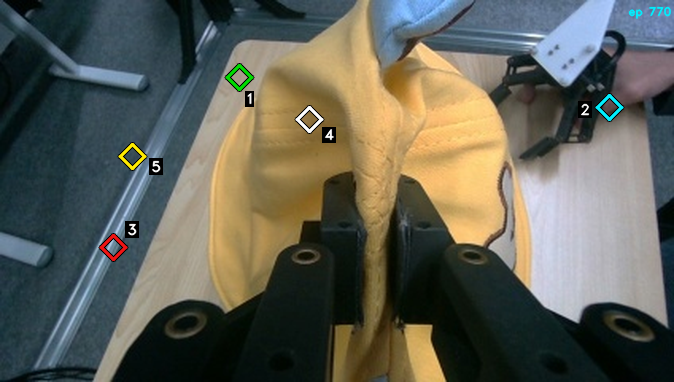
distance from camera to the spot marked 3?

Approximately 1.2 m.

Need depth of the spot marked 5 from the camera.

It's about 1.3 m away.

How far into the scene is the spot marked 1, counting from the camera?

Around 0.6 m.

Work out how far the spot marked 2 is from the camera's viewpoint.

Estimated at 0.4 m.

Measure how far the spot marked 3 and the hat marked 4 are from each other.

Approximately 1.3 m.

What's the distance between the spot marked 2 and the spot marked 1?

Straight line: 0.5 m.

